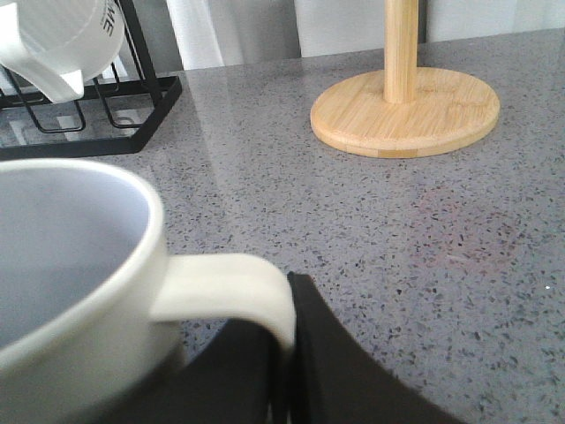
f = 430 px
Operator: What's the distance from my viewpoint to pixel column 202, row 177? (Unit: cm)
Robot: 29 cm
Operator: Taking depth into account, what's the distance between pixel column 519, row 58 and pixel column 217, row 210? (Unit: cm)
Robot: 29 cm
Operator: depth from camera for pixel column 107, row 398
(Unit: cm)
Robot: 7 cm
Operator: What's the z-distance of pixel column 458, row 193 from the camera? (Unit: cm)
Robot: 23 cm
Operator: What is the depth value of pixel column 519, row 58? (Unit: cm)
Robot: 37 cm
Operator: Tell me the distance between the camera and pixel column 71, row 193. (Unit: cm)
Robot: 11 cm
Operator: I need to know: is pixel column 217, row 210 over 12 cm from the camera? Reply YES or NO.
Robot: YES
Operator: Depth estimate for pixel column 387, row 164, please. (Unit: cm)
Robot: 27 cm
